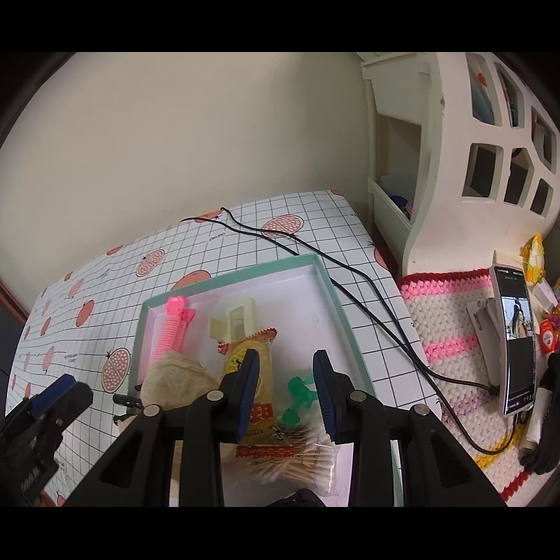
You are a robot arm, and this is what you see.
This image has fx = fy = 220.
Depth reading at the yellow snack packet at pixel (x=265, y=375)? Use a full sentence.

The yellow snack packet at pixel (x=265, y=375) sits 0.143m from the camera.

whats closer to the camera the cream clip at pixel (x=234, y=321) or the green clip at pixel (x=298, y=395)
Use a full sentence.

Comparing how far the cream clip at pixel (x=234, y=321) and the green clip at pixel (x=298, y=395) are from the camera, the nearer is the green clip.

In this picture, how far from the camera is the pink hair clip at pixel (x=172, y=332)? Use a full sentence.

The pink hair clip at pixel (x=172, y=332) has a depth from the camera of 0.212m.

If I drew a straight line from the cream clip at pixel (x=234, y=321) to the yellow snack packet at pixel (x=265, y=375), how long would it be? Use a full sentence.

The 3D distance between the cream clip at pixel (x=234, y=321) and the yellow snack packet at pixel (x=265, y=375) comes to 0.074m.

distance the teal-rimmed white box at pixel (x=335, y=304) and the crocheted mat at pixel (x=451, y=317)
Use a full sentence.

From the teal-rimmed white box at pixel (x=335, y=304) to the crocheted mat at pixel (x=451, y=317) it is 0.150m.

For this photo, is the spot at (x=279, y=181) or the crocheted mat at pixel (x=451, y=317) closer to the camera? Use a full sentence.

Comparing the spot at (x=279, y=181) with the crocheted mat at pixel (x=451, y=317), the nearer to the camera is the crocheted mat at pixel (x=451, y=317).

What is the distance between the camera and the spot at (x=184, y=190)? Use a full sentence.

In this image, the depth of the spot at (x=184, y=190) is roughly 0.409m.

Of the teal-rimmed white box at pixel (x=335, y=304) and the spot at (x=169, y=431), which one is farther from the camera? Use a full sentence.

In terms of distance to the camera, between the spot at (x=169, y=431) and the teal-rimmed white box at pixel (x=335, y=304) the larger belongs to the teal-rimmed white box at pixel (x=335, y=304).

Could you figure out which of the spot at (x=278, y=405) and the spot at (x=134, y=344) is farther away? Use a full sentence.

Comparing how far the spot at (x=278, y=405) and the spot at (x=134, y=344) are from the camera, the farther is the spot at (x=134, y=344).

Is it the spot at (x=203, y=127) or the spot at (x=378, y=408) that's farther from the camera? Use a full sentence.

Between the spot at (x=203, y=127) and the spot at (x=378, y=408), the greater distance from the camera belongs to the spot at (x=203, y=127).

